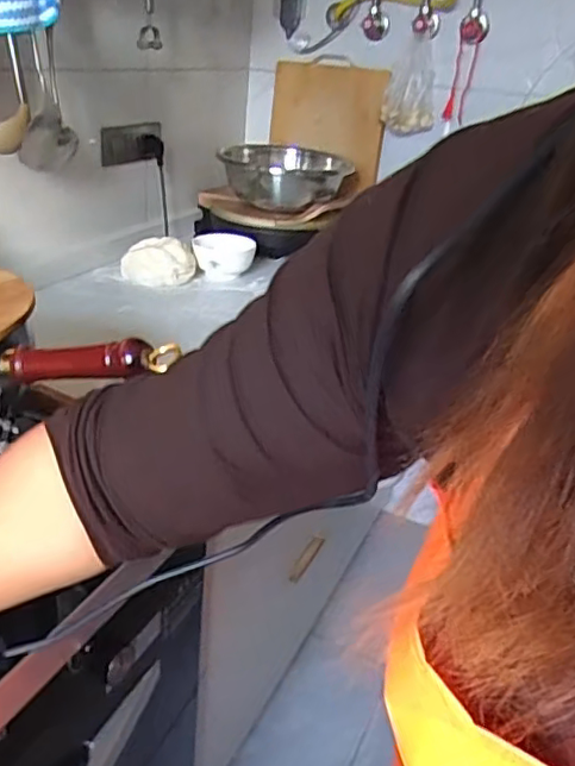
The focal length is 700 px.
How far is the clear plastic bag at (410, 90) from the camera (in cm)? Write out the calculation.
Endpoints: (412, 33), (412, 135)
Real size ≈ 22.7 cm
Size in pixels = 135 − 33 = 102 px
Depth = focal length × real size / size in pixels = 700 × 22.7 / 102 = 155.8 cm
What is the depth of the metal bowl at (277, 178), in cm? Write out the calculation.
Endpoints: (217, 157), (354, 168)
Real size ≈ 31.6 cm
Size in pixels = √((354 − 217)² + (168 − 157)²) = 137 px
Depth = focal length × real size / size in pixels = 700 × 31.6 / 137 = 161.5 cm
